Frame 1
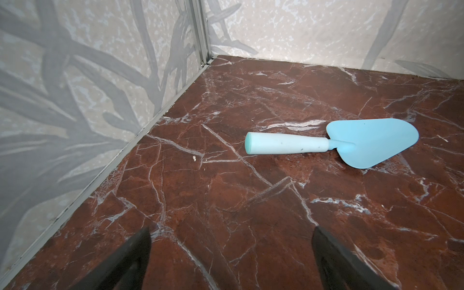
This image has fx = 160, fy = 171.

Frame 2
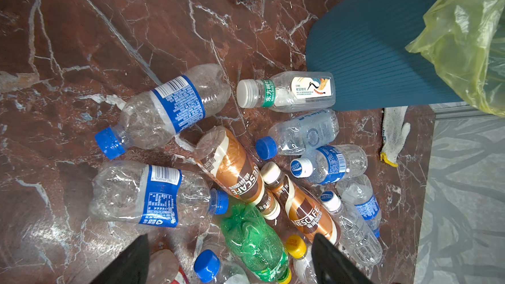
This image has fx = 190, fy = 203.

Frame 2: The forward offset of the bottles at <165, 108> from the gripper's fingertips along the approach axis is 13.6 cm.
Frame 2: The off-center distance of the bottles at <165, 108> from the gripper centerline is 6.7 cm to the left.
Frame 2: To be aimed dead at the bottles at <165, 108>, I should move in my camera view up.
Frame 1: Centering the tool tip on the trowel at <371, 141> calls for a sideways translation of 17.4 cm to the right.
